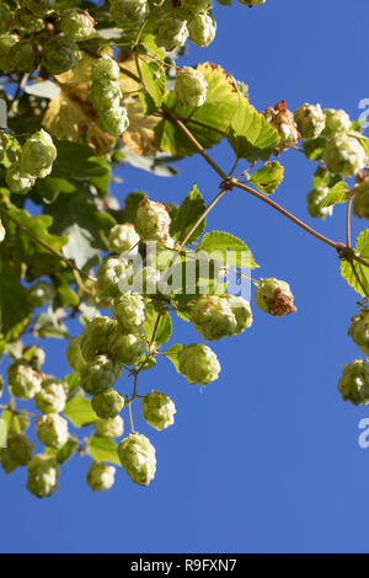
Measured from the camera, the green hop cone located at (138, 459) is 64.9 cm away.
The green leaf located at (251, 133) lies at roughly 72.0 cm from the camera.
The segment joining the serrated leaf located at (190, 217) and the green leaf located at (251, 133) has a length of 7.3 cm.
